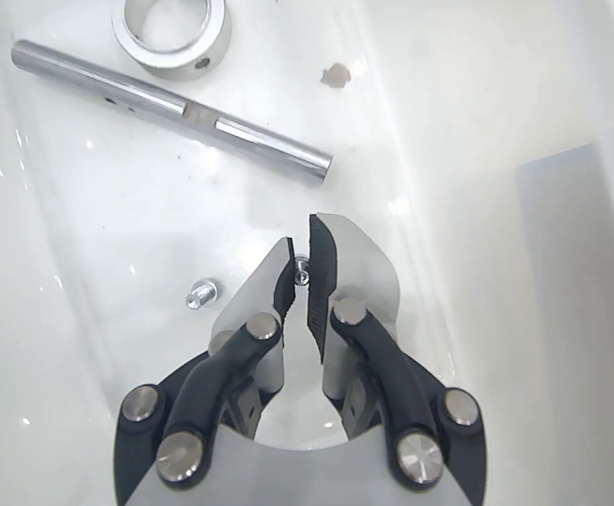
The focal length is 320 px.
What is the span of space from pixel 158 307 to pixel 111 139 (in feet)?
0.280

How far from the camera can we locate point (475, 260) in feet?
0.523

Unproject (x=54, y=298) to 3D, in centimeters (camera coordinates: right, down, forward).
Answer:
(-12.5, 2.3, 16.1)

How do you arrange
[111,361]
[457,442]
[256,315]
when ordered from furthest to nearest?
[111,361]
[256,315]
[457,442]

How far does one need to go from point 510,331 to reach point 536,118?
0.362 ft

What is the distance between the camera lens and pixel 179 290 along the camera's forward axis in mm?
162

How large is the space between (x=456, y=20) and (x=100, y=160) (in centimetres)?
19.0

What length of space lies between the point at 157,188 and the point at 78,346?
8.8 centimetres

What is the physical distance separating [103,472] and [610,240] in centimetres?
29.1

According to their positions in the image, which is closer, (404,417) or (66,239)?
(404,417)

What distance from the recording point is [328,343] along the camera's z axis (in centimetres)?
9.0

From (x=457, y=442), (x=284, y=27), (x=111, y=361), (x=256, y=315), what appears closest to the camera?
(x=457, y=442)

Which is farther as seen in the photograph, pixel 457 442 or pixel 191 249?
pixel 191 249

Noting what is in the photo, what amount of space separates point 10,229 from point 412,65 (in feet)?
0.696

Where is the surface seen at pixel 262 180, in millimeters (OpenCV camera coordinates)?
(-22, -34, 154)

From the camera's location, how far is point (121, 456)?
0.214 feet

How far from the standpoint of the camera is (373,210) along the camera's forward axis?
0.157m

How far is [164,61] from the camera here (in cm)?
13.3

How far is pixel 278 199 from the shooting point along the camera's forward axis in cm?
15.6

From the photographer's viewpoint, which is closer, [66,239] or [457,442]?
[457,442]

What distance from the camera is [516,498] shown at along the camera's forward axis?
177mm

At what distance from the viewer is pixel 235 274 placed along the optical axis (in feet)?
0.528

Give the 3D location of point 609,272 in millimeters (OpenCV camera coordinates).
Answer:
(160, 12, 161)
